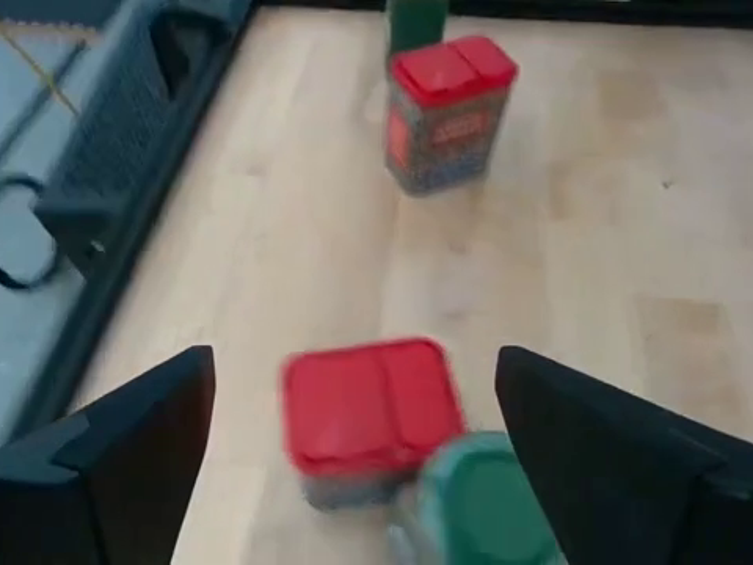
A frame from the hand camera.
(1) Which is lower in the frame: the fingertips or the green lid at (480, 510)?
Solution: the green lid at (480, 510)
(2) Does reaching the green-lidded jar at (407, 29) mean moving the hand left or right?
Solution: right
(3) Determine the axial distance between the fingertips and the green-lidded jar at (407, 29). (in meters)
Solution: 0.324
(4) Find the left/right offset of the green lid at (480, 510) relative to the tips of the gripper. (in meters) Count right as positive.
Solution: 0.038
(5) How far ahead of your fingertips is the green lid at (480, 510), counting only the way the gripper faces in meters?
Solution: 0.015
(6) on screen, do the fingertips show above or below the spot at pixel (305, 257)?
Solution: below
